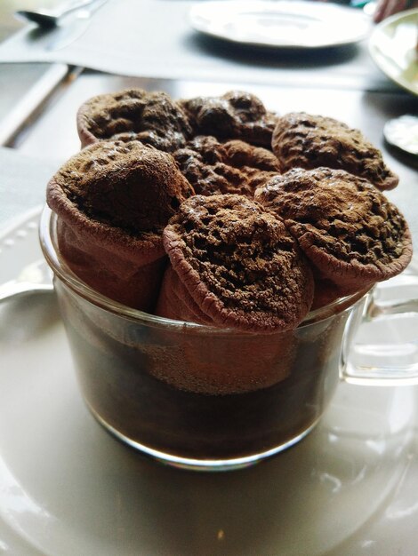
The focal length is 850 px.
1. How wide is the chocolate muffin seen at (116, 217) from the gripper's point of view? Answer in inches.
The chocolate muffin seen at (116, 217): about 1.8 inches.
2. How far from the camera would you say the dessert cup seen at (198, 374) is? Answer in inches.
It's roughly 9.9 inches from the lens.
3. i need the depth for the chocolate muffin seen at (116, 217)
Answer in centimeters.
It's roughly 23.7 centimeters from the lens.
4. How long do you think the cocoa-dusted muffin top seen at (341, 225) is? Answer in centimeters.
About 4.6 centimeters, I think.
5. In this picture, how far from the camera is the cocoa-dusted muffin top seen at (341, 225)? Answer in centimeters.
24.0 centimeters, roughly.
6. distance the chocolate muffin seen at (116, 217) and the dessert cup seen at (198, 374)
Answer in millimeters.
Somewhere around 53 millimeters.
